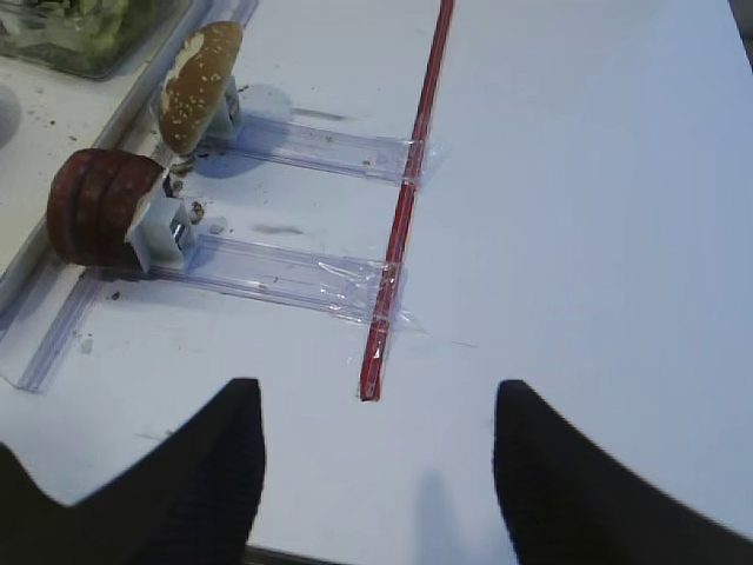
The distance separating the meat patty seen at (100, 206) from the fingertips is 23 cm.
The gap between the jaw tips and the red strip seen at (406, 200) is about 27 cm.
